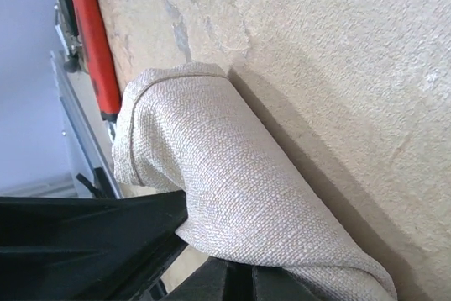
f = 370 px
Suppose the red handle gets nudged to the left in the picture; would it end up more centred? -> No
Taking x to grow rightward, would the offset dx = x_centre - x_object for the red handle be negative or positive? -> Positive
